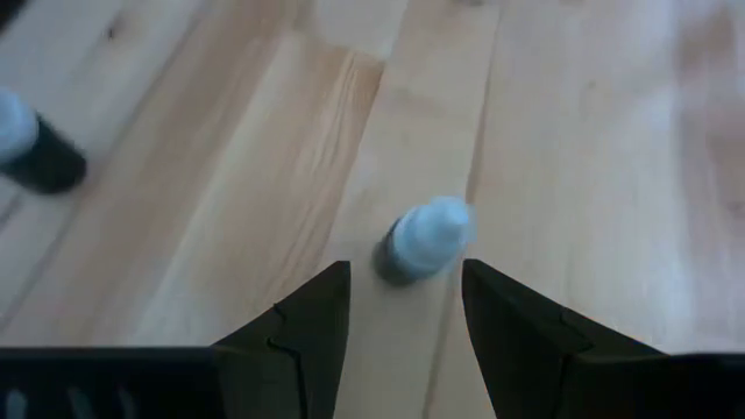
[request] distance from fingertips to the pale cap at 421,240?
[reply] 1.2 centimetres
